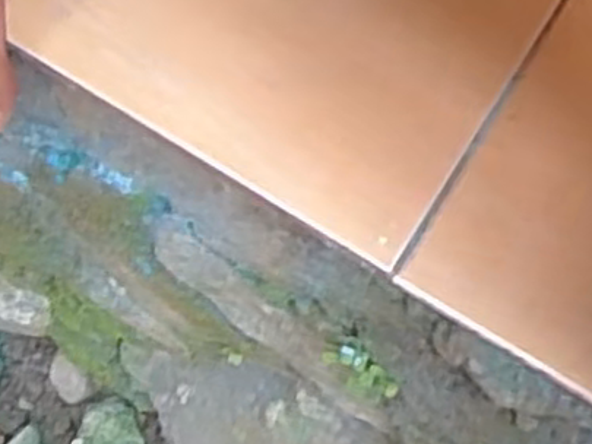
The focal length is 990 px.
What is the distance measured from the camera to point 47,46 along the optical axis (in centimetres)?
41.3

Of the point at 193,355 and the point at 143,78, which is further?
the point at 193,355

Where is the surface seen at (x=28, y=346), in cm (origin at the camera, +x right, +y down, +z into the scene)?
(-21.7, 10.2, 78.5)

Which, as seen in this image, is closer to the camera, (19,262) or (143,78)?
(143,78)

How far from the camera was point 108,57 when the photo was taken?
16.47 inches

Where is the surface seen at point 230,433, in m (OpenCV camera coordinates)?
(-0.043, 0.136, 0.635)

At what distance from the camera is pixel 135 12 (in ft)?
1.407

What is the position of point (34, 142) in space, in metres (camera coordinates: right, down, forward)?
(-0.131, -0.040, 0.484)

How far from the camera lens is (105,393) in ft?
2.513

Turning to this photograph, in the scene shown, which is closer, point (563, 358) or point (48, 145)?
point (563, 358)

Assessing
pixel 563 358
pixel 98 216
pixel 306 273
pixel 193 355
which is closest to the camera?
pixel 563 358

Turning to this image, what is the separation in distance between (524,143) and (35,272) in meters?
0.345

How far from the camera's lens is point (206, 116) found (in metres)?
0.415

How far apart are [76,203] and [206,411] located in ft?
0.674

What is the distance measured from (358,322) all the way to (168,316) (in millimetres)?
175

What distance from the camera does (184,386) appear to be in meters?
0.657

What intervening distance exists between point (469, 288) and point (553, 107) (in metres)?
0.088

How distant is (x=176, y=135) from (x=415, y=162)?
99mm

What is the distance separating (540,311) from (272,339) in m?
0.156

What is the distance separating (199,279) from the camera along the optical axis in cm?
50.0

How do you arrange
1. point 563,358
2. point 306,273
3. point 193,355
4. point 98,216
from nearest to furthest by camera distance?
point 563,358, point 306,273, point 98,216, point 193,355

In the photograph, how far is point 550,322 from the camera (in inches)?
15.67

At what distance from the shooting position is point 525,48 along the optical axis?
17.15 inches
